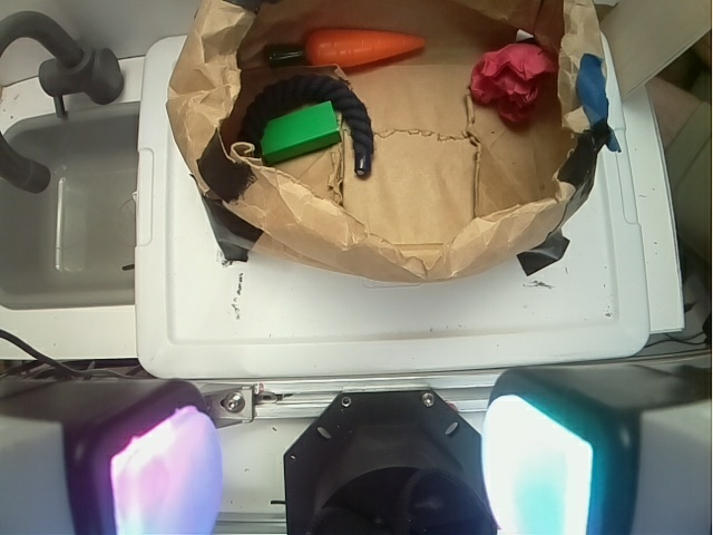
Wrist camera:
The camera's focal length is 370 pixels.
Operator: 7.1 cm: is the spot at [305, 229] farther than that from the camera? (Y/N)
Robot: Y
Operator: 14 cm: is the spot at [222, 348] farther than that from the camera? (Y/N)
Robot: Y
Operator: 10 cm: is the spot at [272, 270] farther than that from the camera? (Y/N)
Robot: Y
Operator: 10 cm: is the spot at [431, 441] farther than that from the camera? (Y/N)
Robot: Y
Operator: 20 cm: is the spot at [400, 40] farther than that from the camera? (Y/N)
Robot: Y
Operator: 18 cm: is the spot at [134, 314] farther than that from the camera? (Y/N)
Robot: Y
